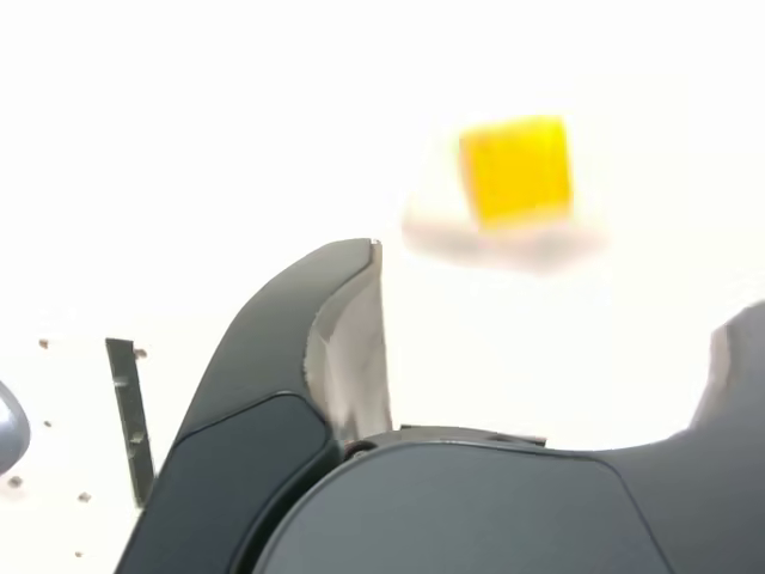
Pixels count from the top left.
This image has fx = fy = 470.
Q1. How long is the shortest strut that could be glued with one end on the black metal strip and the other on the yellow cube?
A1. about 22.6 cm

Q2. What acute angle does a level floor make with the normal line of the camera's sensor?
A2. about 66 deg

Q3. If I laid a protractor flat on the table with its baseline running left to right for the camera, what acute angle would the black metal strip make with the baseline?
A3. about 85 deg

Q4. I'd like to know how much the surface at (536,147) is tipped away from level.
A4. about 11 deg

